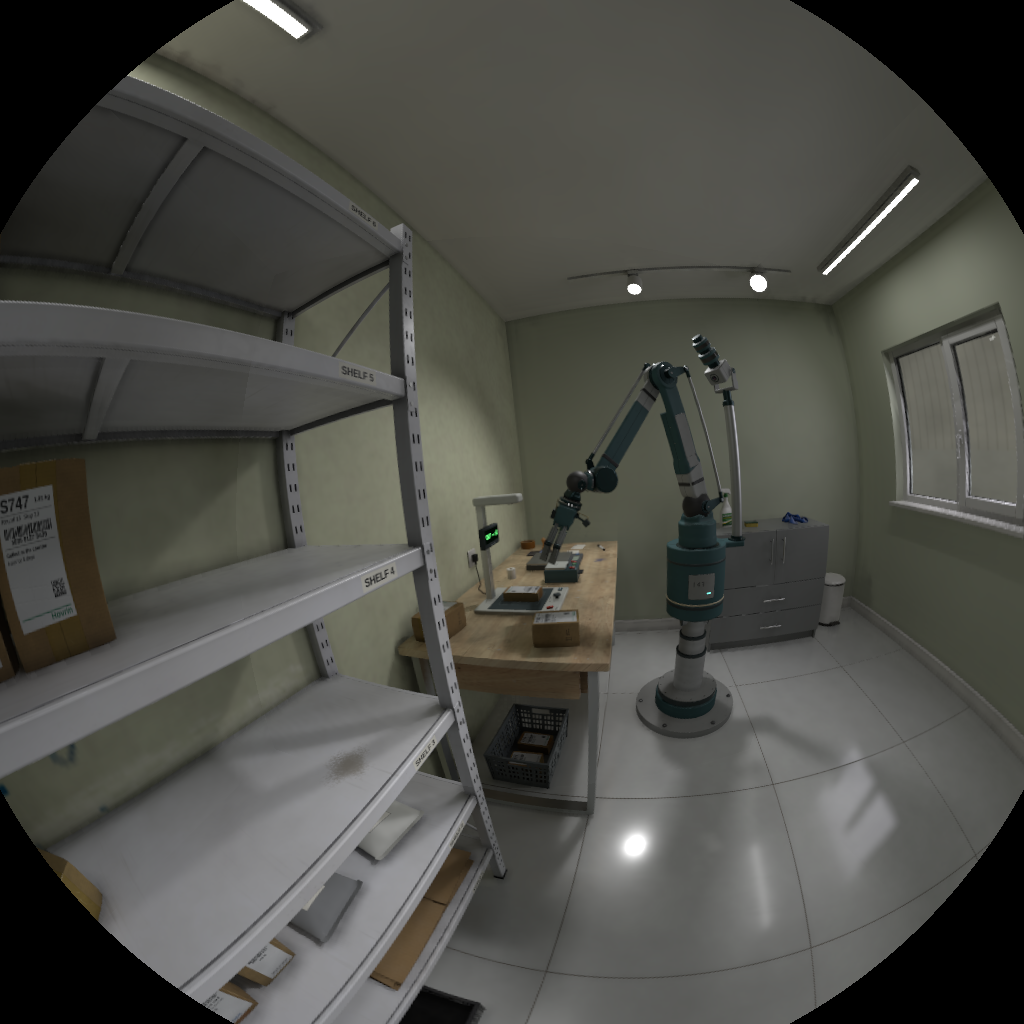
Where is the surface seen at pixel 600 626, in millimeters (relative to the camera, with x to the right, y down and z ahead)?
(300, 389, 1124)

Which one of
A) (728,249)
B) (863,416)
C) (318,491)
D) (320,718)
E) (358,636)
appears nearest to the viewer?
(320,718)

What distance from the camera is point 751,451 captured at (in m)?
2.168

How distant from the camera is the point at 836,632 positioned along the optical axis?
1727 mm

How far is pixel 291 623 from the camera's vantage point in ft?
1.070

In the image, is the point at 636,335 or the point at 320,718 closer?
the point at 320,718

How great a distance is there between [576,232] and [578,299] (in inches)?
33.51

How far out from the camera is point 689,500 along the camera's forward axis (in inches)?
55.31

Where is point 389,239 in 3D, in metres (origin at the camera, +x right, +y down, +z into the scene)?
(-0.235, -0.522, 0.502)

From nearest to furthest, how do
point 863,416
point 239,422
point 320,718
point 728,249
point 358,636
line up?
point 239,422, point 320,718, point 358,636, point 728,249, point 863,416

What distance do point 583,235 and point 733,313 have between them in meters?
1.461

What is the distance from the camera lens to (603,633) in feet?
3.508

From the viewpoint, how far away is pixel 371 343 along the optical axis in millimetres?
1053

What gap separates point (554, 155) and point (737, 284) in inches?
69.18

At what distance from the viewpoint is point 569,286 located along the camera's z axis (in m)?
2.039

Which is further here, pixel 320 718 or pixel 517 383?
pixel 517 383

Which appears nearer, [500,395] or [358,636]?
[358,636]

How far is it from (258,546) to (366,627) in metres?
0.447

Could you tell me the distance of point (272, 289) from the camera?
549mm

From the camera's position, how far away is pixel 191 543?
1.581 feet

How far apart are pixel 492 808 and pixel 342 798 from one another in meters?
1.085

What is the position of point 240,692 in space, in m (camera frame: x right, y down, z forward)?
(-0.588, 0.391, 0.528)

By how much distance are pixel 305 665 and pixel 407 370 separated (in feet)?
2.435
